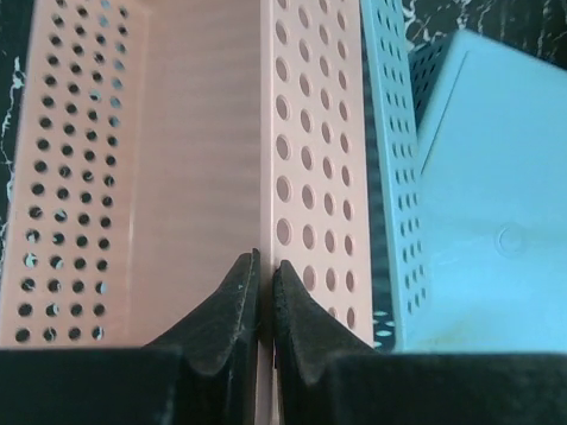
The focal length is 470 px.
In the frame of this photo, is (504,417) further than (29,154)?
No

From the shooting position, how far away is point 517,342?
350 millimetres

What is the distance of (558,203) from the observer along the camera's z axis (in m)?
0.35

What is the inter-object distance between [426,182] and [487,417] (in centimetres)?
32.3

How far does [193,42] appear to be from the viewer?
0.981 feet

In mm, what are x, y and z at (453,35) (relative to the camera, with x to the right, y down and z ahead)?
(124, -129, 338)

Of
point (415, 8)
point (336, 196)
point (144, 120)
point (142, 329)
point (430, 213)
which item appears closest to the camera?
point (336, 196)

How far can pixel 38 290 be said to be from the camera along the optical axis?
24.9 cm

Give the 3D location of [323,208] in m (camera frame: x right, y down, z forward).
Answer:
(0.015, -0.002, 0.175)

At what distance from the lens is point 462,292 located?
0.34 m

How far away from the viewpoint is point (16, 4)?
0.39 m

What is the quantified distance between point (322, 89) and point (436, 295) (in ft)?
0.70

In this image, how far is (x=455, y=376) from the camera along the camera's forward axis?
0.107 feet

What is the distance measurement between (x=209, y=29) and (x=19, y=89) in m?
0.21

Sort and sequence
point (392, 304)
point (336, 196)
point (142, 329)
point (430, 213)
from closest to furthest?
point (336, 196), point (392, 304), point (142, 329), point (430, 213)

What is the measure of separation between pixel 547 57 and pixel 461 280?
0.783ft

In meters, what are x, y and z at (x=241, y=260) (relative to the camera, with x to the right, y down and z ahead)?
(-0.012, 0.014, 0.133)

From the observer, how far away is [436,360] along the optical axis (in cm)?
3.3

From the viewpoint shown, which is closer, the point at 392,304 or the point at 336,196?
the point at 336,196

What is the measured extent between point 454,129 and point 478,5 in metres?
0.16

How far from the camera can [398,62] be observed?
281 millimetres

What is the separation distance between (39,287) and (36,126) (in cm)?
9.1

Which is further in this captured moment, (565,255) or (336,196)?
(565,255)
